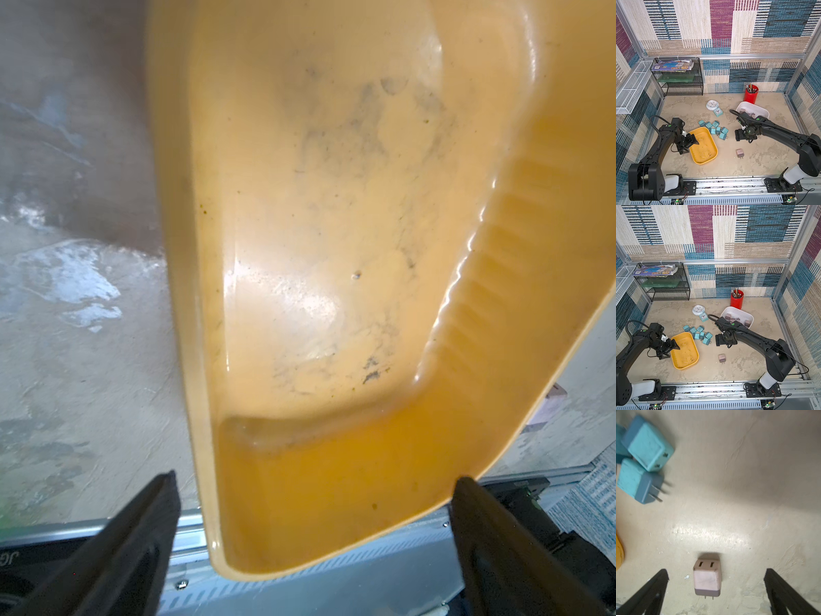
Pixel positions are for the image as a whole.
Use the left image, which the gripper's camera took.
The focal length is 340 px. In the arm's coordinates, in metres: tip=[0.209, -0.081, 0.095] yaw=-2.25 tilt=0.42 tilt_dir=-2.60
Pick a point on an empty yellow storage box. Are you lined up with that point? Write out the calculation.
Empty yellow storage box: at (348, 240)
Where the gripper would land: (253, 319)
Offset right in the image: about 0.046 m
Offset up in the image: about 0.028 m
Image right, in the arm's axes = (cos(yaw), sin(yaw)) = (cos(-2.25), sin(-2.25)) = (-0.628, -0.778)
Image up, in the arm's axes = (-sin(yaw), cos(yaw)) = (0.778, -0.628)
Move = offset right * image right + offset up * image up = 0.046 * (-0.628, -0.778) + 0.028 * (0.778, -0.628) = (-0.007, -0.053) m
Goal = tip + move = (0.209, -0.081) + (-0.007, -0.053) = (0.202, -0.134) m
Length of the move = sqrt((-0.007)^2 + (-0.053)^2) = 0.053 m
Lined up (within 0.02 m)? 0.053 >= 0.02, so no
